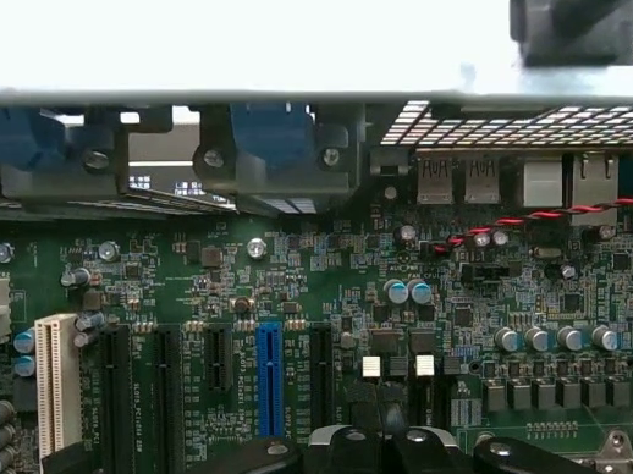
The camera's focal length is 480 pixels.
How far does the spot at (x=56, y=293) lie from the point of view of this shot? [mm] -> About 199 millimetres.
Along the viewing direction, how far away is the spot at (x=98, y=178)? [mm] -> Maybe 88 millimetres.
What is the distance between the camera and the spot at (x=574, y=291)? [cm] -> Its depth is about 19.6 centimetres.
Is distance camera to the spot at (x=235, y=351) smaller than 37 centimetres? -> Yes
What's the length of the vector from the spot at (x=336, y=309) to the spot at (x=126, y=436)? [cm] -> 10.0 centimetres
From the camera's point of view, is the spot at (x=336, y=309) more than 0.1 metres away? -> Yes
